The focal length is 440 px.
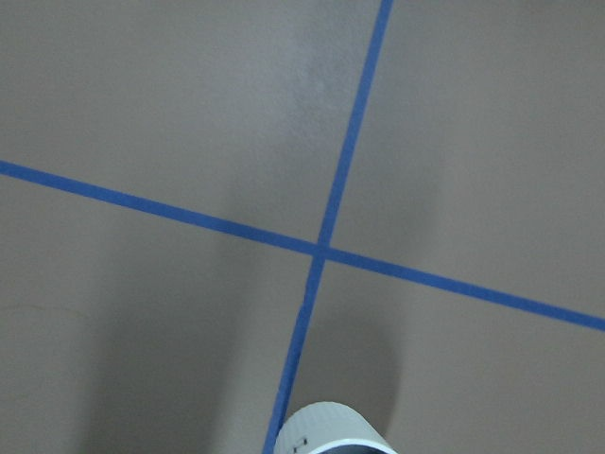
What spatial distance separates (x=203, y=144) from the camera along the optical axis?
1.125 feet

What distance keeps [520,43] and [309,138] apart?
20.5 centimetres

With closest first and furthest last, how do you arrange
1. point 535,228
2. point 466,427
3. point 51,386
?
point 51,386, point 466,427, point 535,228

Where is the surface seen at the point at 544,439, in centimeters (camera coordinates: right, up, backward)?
(18.6, -16.6, -33.7)

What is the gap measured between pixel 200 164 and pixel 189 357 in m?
0.15

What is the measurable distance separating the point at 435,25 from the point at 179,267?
0.29m

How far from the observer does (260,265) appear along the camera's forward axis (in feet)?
1.10

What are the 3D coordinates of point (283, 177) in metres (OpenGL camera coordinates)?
(-0.016, 0.038, -0.346)

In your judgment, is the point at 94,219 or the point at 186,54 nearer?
the point at 94,219

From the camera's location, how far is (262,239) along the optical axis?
339mm

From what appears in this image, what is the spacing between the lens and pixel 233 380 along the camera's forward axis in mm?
324

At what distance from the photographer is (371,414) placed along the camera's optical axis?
32.9 centimetres

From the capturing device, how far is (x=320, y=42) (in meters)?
0.36

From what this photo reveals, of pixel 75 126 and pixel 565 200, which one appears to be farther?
pixel 565 200

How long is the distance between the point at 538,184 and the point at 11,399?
43.5 cm

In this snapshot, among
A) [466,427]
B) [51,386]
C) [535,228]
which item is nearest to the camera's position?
[51,386]

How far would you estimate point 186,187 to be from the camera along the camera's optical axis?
1.110 ft

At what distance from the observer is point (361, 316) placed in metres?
0.34

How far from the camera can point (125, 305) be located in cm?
32.4

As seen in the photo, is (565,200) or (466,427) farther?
(565,200)

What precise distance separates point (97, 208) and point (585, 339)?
39.7cm

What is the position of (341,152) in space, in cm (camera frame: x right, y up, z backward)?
(3.1, 5.9, -35.2)

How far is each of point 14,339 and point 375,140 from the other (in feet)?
1.01
